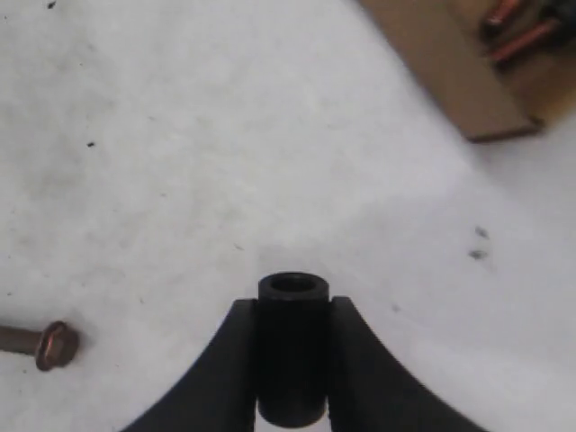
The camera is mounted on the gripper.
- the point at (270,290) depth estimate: 107 mm
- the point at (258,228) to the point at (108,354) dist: 65 mm
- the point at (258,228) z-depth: 141 mm
